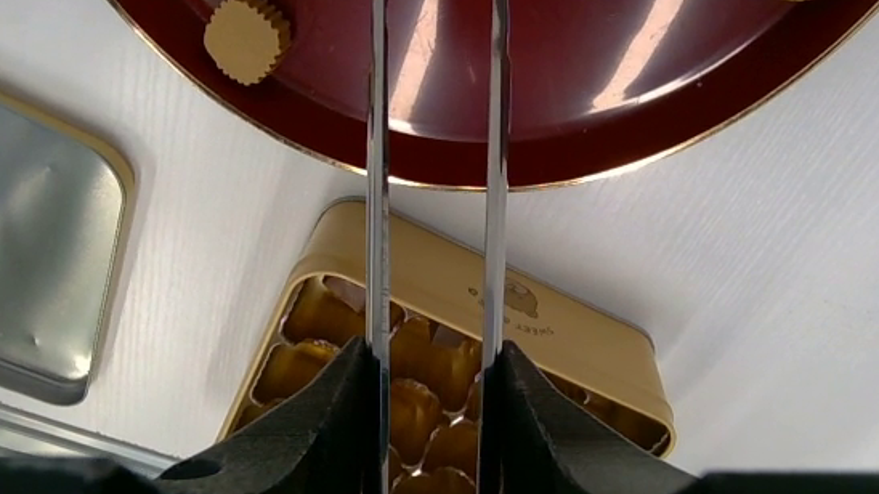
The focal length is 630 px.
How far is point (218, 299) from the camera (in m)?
0.322
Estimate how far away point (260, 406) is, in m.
0.289
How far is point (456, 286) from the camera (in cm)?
26.3
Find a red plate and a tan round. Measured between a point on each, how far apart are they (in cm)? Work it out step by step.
Red plate: at (647, 42), depth ≈ 23.0 cm
Tan round: at (247, 31), depth ≈ 22.1 cm
Difference in the image plane ≈ 14.4 cm
Depth difference = 23.0 − 22.1 = 0.9 cm
Total distance = √(difference in the image plane² + depth difference²) = √(14.4² + 0.9²) = 14.4 cm
